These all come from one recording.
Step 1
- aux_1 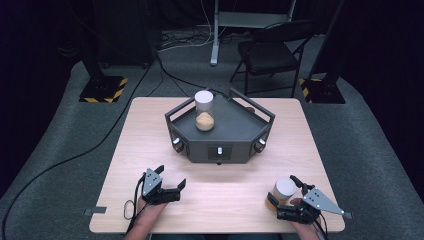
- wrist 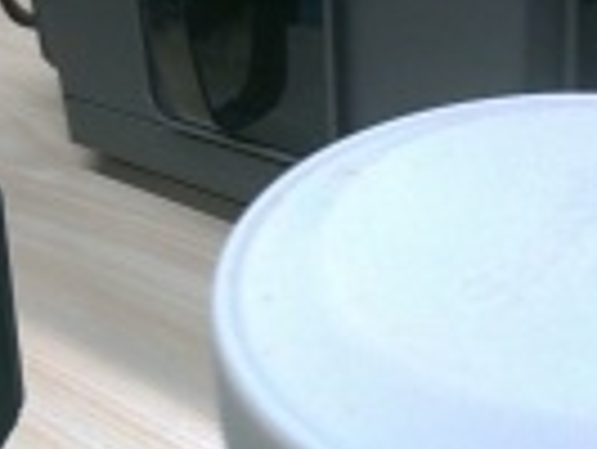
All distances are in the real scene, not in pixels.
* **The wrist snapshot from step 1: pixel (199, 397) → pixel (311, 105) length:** 10.1 cm
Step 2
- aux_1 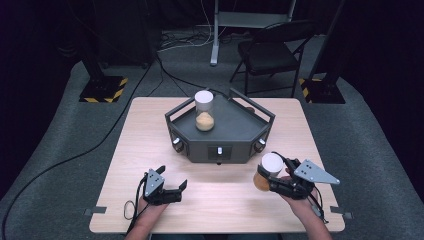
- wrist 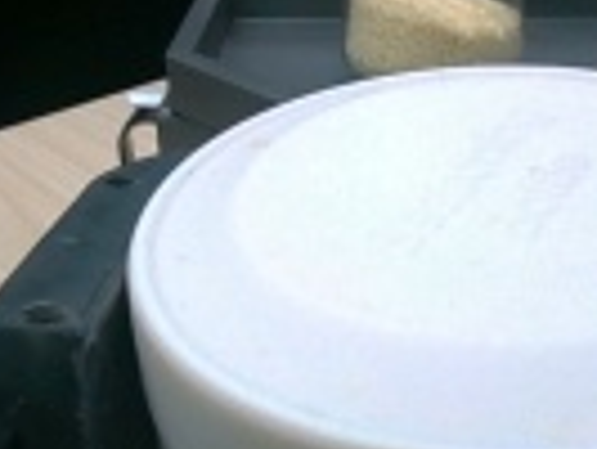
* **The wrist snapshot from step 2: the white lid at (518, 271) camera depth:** 6.9 cm
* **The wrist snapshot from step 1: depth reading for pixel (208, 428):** 29.4 cm
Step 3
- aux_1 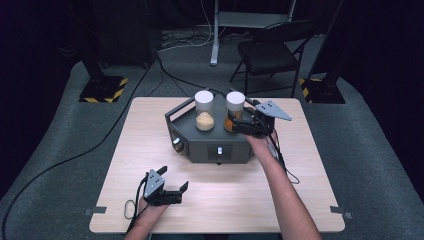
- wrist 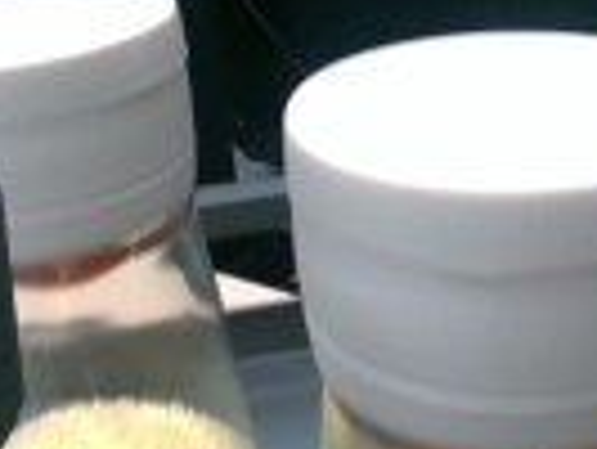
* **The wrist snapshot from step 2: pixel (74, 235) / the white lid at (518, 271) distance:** 3.9 cm
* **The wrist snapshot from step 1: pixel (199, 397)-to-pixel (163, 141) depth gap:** 9.2 cm
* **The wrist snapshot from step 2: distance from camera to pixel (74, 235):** 8.7 cm
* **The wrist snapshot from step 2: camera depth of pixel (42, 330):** 7.2 cm
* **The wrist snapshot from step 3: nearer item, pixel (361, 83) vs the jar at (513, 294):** The jar at (513, 294)
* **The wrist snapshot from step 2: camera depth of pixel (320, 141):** 9.0 cm
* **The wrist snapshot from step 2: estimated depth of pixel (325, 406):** 6.0 cm
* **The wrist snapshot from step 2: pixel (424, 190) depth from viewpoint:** 8.0 cm
